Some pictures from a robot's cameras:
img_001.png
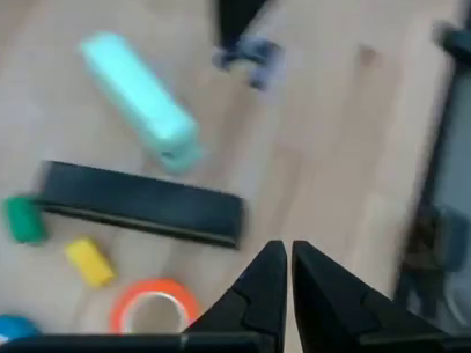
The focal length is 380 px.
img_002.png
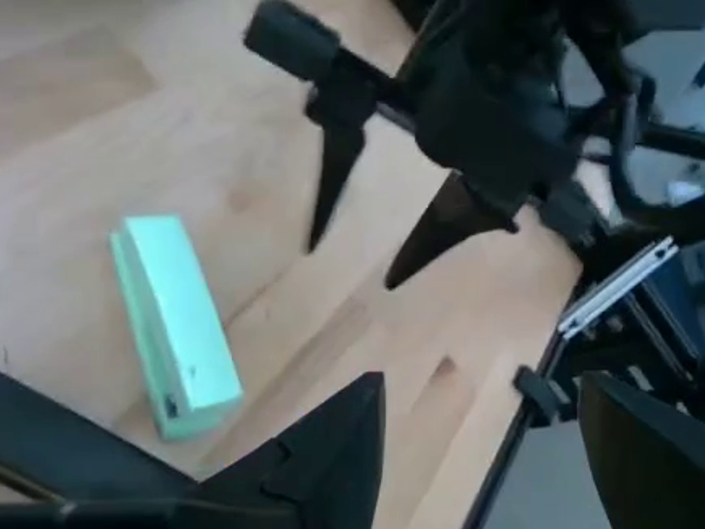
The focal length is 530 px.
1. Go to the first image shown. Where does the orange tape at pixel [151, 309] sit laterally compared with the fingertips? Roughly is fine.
3 inches left
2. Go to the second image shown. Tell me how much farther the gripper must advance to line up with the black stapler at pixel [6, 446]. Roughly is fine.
3 inches
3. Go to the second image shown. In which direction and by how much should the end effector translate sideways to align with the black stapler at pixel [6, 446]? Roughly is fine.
7 inches left
